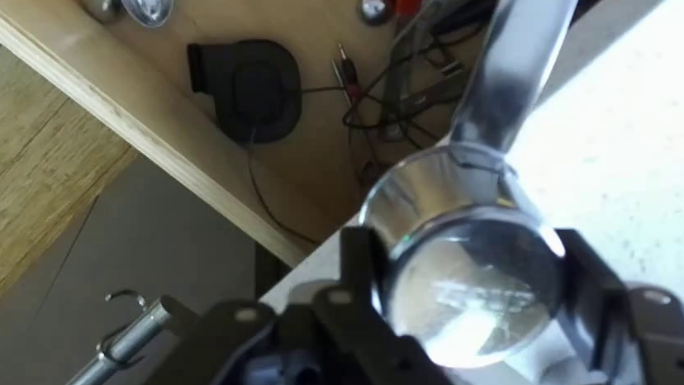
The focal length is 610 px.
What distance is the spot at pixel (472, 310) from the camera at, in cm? 15 cm.
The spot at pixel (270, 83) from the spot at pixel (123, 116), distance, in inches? 4 in.
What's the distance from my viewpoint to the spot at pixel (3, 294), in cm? 126 cm.
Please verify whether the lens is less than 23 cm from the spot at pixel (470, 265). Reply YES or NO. YES.
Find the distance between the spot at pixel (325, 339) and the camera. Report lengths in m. 0.12 m.
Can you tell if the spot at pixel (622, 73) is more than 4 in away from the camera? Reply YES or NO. YES.
